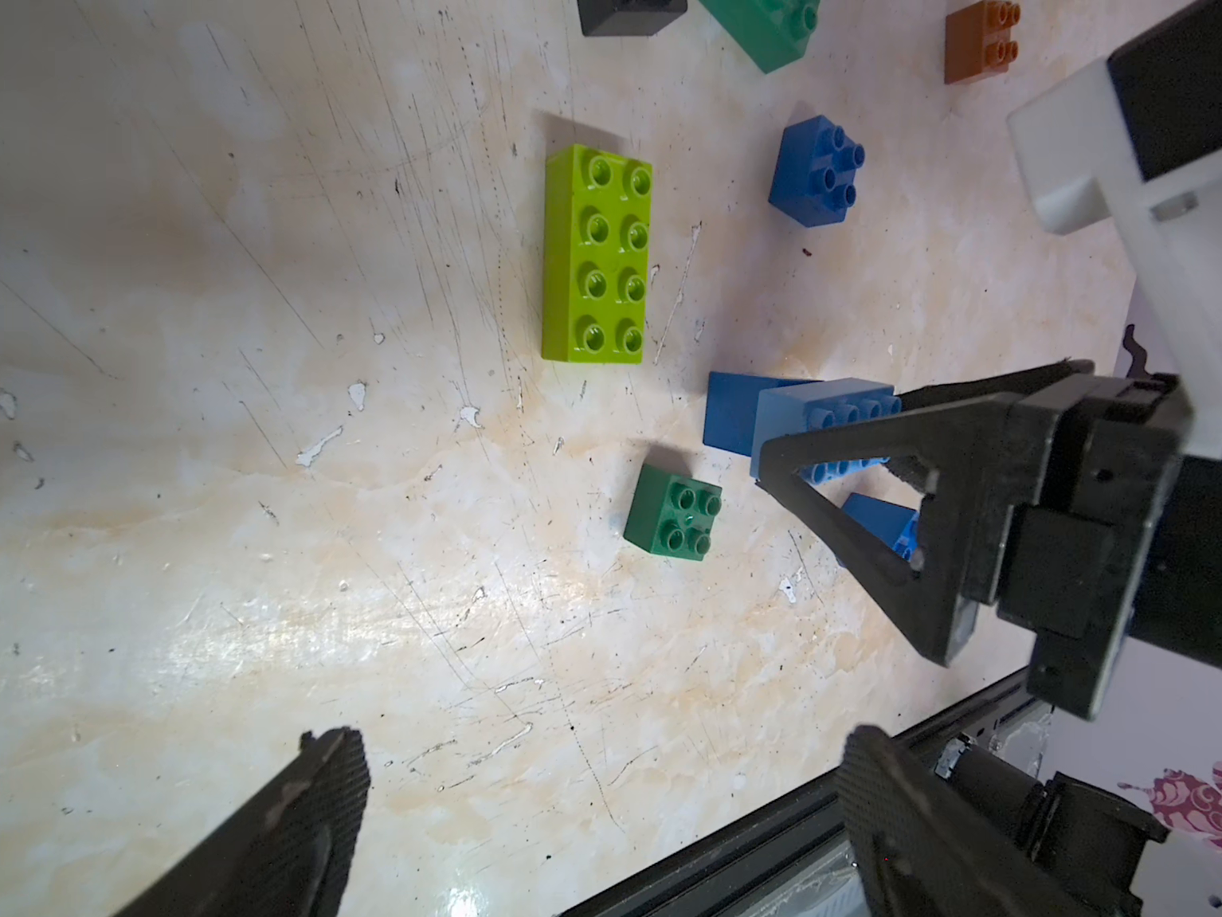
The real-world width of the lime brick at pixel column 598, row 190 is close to 0.036 meters.
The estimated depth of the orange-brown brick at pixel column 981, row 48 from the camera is 0.286 meters.
